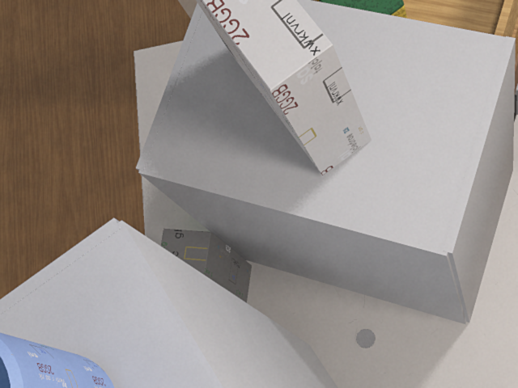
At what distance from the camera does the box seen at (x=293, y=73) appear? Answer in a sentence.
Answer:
As far as I can tell, the box seen at (x=293, y=73) is 26.3 inches from the camera.
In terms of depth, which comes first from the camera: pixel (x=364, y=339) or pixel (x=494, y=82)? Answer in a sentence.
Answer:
Of pixel (x=364, y=339) and pixel (x=494, y=82), nearest the camera position is pixel (x=494, y=82).
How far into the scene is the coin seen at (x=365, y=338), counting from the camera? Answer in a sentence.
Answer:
The camera is separated from the coin seen at (x=365, y=338) by 47.2 inches.
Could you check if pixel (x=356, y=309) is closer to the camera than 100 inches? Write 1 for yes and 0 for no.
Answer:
1
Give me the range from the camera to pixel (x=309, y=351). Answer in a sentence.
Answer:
Along the camera's viewing axis, pixel (x=309, y=351) is 45.9 inches out.
